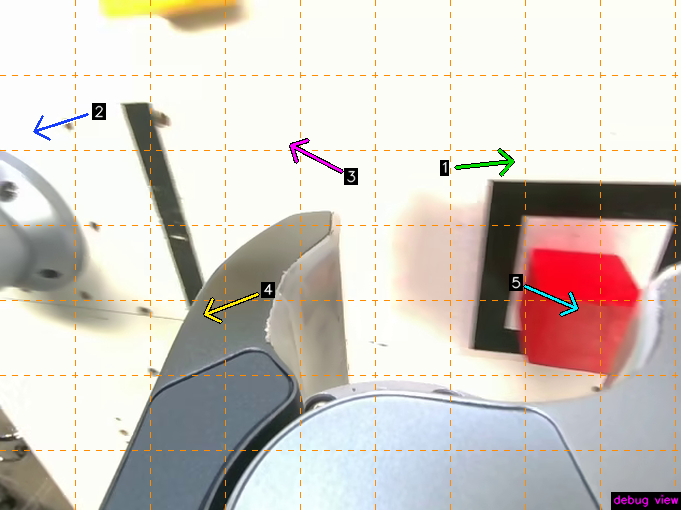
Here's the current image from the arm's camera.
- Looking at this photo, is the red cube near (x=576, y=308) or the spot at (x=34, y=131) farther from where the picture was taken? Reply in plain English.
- The spot at (x=34, y=131) is the farther one.
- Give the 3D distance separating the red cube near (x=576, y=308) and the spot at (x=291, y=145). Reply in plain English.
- It's about 5.9 inches.
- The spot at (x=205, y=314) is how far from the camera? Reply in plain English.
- Somewhere near 3.3 inches.
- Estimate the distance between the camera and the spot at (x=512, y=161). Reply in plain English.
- Approximately 7.5 inches.
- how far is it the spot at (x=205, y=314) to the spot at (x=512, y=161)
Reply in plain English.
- My estimate is 6.3 inches.
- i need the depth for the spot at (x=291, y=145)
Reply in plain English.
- I'd estimate 8.3 inches.
